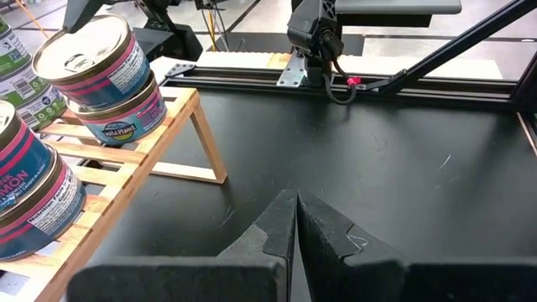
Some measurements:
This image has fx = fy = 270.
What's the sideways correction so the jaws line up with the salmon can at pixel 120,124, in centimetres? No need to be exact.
That's 15 centimetres to the left.
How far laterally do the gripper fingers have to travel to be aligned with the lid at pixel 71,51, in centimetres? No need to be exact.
Roughly 19 centimetres to the left.
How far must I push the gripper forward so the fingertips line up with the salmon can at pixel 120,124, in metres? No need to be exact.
0.15 metres ahead.
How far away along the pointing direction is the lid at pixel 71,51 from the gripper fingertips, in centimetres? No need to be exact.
Roughly 16 centimetres ahead of the tips.
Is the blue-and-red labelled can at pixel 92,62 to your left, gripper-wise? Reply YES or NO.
YES
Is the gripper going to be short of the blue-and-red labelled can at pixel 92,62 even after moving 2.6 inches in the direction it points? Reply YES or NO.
YES
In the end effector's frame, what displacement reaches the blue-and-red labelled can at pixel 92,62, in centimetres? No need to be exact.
It's 16 centimetres to the left, 5 centimetres up and 13 centimetres forward in the gripper's frame.
